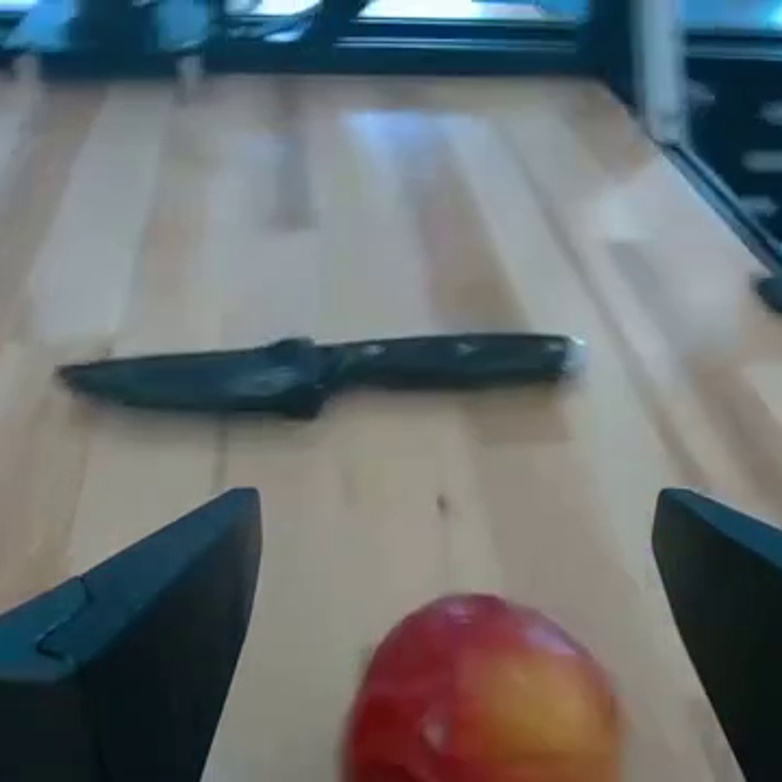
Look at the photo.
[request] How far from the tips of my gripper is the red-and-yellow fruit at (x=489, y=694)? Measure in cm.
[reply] 4.9 centimeters.
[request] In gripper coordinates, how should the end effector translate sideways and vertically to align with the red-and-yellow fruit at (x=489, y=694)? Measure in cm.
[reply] 0.6 centimeters right / 4.6 centimeters down.
